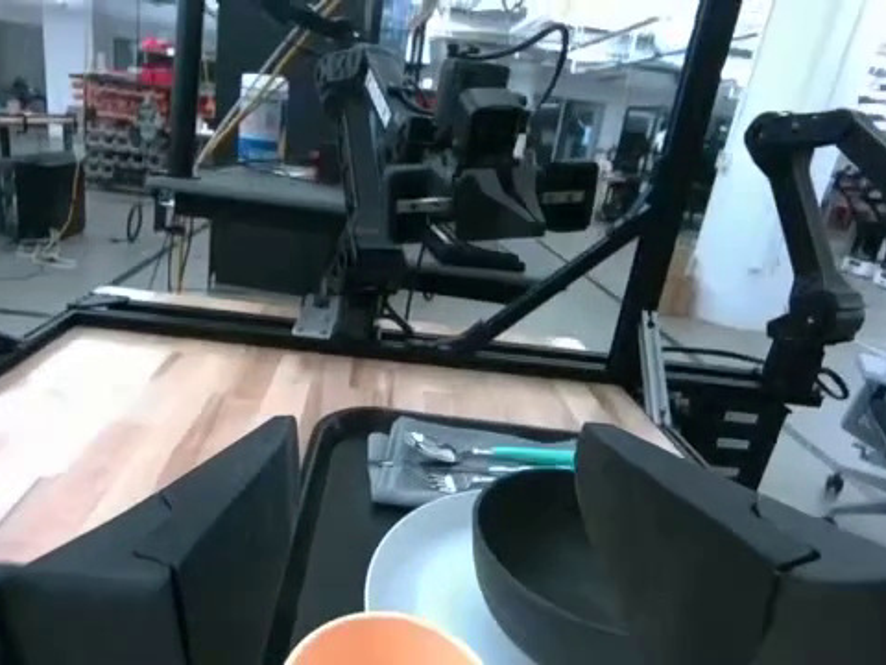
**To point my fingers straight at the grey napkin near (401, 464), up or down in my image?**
Down

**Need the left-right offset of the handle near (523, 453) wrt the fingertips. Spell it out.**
Four inches to the right

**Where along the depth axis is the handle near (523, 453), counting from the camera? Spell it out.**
Twenty-one inches

